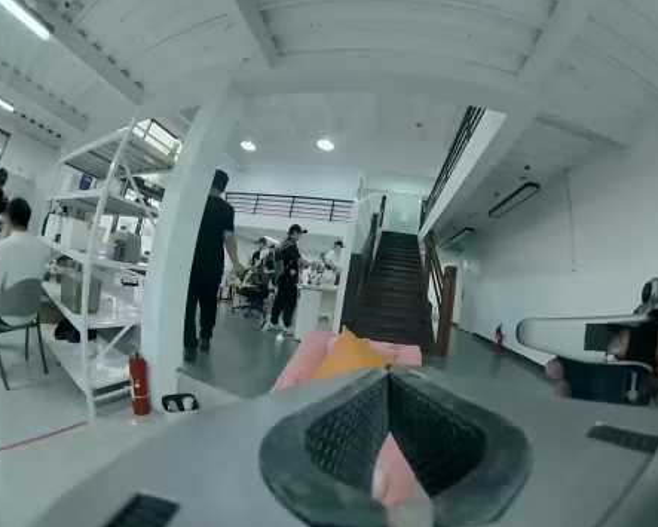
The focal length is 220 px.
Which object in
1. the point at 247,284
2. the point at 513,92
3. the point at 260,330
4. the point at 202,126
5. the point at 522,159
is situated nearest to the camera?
the point at 513,92

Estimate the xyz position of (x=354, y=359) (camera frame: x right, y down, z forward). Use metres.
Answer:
(0.103, 0.445, 0.990)

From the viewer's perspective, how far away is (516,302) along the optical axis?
2877 mm

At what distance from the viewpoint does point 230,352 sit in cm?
232.6

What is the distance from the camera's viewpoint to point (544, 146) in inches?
62.44

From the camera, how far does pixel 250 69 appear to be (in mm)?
1637

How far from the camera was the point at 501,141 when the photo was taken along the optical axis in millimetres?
1620

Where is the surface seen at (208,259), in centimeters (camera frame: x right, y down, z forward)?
(-109.1, -3.8, 201.8)

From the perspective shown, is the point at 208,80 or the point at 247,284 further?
the point at 247,284

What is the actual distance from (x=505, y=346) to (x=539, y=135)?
132.60 inches

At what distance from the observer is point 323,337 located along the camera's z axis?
1261 mm

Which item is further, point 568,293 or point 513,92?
point 568,293

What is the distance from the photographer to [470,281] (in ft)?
14.52

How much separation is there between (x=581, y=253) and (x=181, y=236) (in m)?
3.89

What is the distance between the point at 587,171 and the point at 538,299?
1860mm

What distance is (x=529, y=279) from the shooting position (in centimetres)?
255.2

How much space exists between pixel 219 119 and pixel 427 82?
1.69 metres

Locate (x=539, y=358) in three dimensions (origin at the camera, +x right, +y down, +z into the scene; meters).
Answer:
(2.750, 1.344, 2.061)

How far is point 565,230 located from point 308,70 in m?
3.31

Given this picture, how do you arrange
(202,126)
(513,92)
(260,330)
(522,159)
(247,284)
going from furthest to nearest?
1. (247,284)
2. (260,330)
3. (522,159)
4. (202,126)
5. (513,92)

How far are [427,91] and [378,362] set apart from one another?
1.91 metres

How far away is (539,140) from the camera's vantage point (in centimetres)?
154.3

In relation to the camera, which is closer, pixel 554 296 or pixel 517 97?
pixel 517 97
